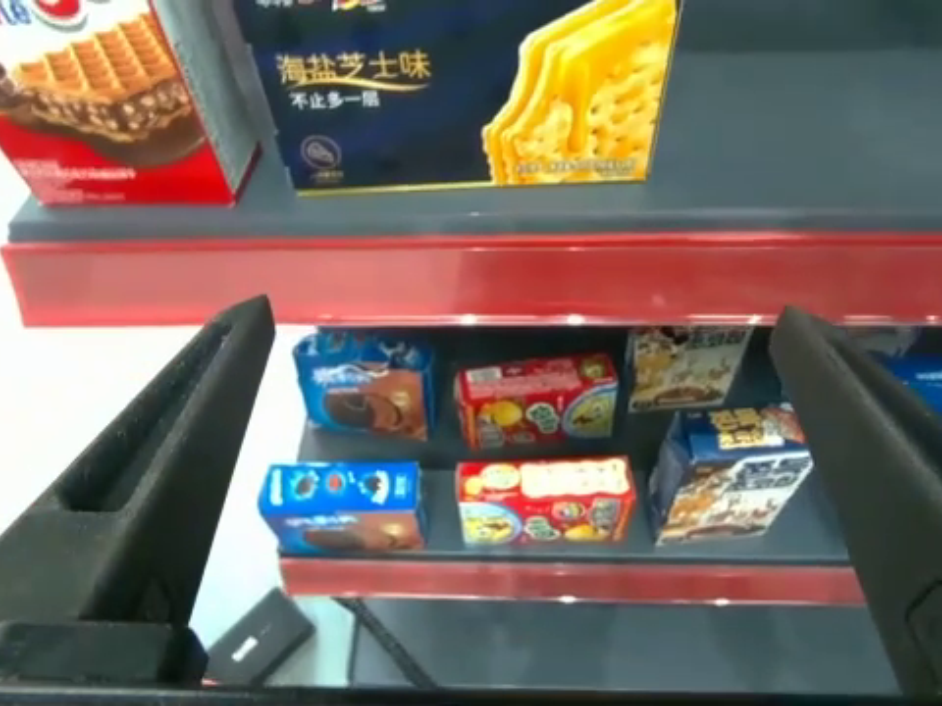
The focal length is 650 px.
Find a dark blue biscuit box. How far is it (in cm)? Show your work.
Location: (334, 506)
Opposite edges: (260, 507), (420, 507)
Apparent span = 420 - 260 = 160 px
Physical span: about 13.5 cm
Distance from the camera = focal length * physical span / apparent span = 650 * 13.5 / 160 = 54.8 cm
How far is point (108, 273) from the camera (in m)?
0.282
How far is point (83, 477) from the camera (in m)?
0.082
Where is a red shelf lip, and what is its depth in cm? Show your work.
Location: (599, 277)
Opposite edges: (550, 236), (550, 322)
Apparent span = 322 - 236 = 86 px
Physical span: about 3.7 cm
Distance from the camera = focal length * physical span / apparent span = 650 * 3.7 / 86 = 28.0 cm
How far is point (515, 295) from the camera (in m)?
0.275
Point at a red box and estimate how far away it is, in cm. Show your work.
Location: (530, 401)
Opposite edges: (460, 408), (617, 393)
Apparent span = sqrt((617 - 460)^2 + (408 - 393)^2) = 158 px
Physical span: about 14.4 cm
Distance from the camera = focal length * physical span / apparent span = 650 * 14.4 / 158 = 59.2 cm
